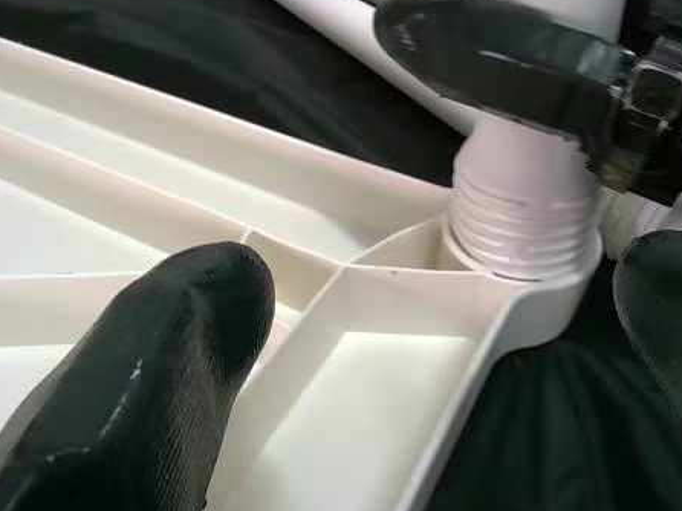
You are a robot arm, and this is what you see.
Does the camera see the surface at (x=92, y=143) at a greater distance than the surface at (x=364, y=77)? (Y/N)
N

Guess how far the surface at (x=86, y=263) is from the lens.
About 0.241 metres

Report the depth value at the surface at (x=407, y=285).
About 0.193 metres

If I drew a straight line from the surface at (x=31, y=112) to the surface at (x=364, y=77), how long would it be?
About 0.179 metres

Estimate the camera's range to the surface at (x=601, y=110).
About 0.140 metres

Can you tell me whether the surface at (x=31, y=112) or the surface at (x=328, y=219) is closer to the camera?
The surface at (x=328, y=219)

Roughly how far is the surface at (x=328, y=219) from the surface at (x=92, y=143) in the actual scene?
About 0.126 metres

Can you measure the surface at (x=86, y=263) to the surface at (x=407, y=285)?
About 0.126 metres

